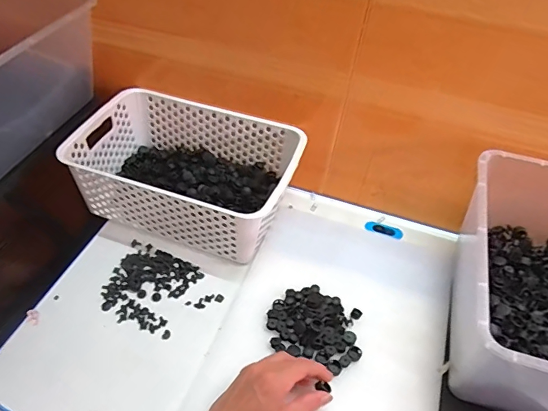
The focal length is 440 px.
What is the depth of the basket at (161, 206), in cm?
66.2
